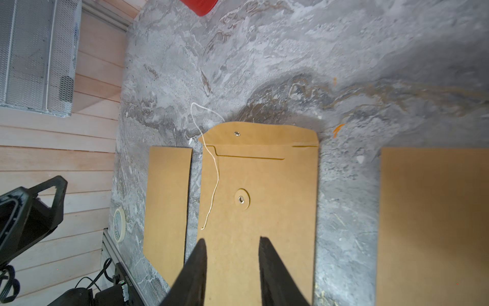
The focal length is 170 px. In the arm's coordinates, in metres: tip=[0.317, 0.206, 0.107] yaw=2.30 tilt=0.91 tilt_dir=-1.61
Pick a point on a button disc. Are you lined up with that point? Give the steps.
Button disc: at (242, 198)
Going straight down, the gripper lands at: (301, 218)
Gap right in the picture ≈ -0.075 m
Gap up in the picture ≈ 0.009 m
Picture right, in the arm's axes = (cos(yaw), sin(yaw)) = (cos(2.30), sin(2.30)) = (-0.666, 0.746)
Picture up, in the arm's axes = (-sin(yaw), cos(yaw)) = (-0.746, -0.666)
Move = gap right × picture right + gap up × picture up = -0.075 × (-0.666, 0.746) + 0.009 × (-0.746, -0.666) = (0.043, -0.062) m
Goal = tip + move = (0.317, 0.206) + (0.043, -0.062) = (0.360, 0.144) m
Length of the move = √(0.043² + (-0.062)²) = 0.075 m
Lined up (within 0.02 m)? 0.075 ≥ 0.02, so no
